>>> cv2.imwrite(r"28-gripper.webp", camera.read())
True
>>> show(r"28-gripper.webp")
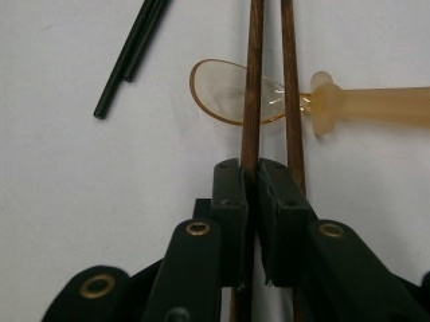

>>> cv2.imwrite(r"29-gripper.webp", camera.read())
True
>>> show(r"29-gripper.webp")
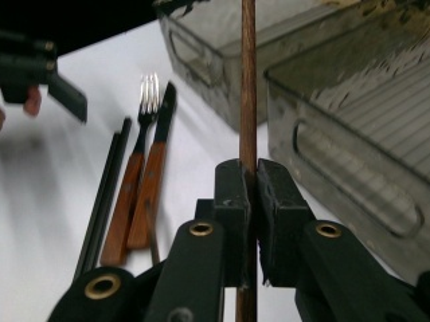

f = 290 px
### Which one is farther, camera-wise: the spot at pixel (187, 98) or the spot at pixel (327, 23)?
The spot at pixel (187, 98).

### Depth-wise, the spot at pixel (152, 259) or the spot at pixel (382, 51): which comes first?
The spot at pixel (152, 259) is closest.

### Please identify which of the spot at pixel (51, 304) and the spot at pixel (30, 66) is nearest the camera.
I'd say the spot at pixel (51, 304).

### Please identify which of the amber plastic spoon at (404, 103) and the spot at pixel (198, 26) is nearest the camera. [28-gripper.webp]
The amber plastic spoon at (404, 103) is closest.

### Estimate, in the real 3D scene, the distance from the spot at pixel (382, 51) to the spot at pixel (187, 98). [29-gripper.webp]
Around 185 mm.

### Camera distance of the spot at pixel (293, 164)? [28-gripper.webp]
Approximately 99 mm.

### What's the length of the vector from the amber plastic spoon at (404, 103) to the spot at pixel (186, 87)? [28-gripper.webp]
It comes to 89 mm.

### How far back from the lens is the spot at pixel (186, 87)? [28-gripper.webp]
That's 128 mm.

